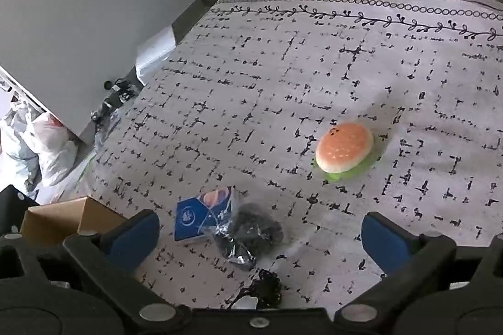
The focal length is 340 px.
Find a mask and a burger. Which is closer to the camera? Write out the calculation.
Mask: pixel (261, 291), depth ~ 26.6 cm
Burger: pixel (344, 153), depth ~ 30.9 cm
Compare the depths: 26.6 < 30.9
Answer: mask
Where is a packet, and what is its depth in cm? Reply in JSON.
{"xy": [202, 215], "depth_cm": 35.0}
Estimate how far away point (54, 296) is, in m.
0.054
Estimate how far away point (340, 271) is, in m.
0.267
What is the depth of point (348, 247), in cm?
27.8
